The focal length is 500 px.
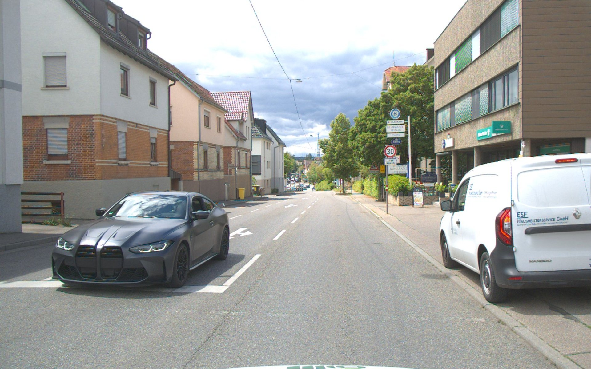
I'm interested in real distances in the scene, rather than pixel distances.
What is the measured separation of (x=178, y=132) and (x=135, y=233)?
30078mm

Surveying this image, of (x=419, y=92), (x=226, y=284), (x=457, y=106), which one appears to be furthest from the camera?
(x=419, y=92)

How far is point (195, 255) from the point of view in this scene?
27.5 feet

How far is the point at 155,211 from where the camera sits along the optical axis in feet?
31.9

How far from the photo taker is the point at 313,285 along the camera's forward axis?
7.94 metres

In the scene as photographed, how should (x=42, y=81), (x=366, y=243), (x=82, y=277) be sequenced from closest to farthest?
1. (x=82, y=277)
2. (x=366, y=243)
3. (x=42, y=81)

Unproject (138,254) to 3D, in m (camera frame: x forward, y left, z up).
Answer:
(7.05, 2.29, -0.98)

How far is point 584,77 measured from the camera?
20.0 m

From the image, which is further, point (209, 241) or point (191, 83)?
point (191, 83)

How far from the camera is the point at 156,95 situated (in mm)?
27954

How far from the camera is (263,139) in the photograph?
7326 cm

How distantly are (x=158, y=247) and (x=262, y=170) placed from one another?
65395 millimetres

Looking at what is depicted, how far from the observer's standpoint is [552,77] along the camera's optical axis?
20095 mm

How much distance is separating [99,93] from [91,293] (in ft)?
52.0

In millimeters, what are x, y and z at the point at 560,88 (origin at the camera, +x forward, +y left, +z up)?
(20070, -10531, 3602)

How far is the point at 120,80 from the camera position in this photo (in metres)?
23.1

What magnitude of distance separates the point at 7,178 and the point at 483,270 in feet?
45.9

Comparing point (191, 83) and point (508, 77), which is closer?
point (508, 77)

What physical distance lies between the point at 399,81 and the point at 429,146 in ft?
20.9

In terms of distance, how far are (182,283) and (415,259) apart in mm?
5134

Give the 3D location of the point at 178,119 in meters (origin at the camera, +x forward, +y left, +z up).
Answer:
(36.39, 8.89, 4.36)

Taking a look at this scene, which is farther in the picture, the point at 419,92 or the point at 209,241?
the point at 419,92

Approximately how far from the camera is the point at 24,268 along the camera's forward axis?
9.65 m
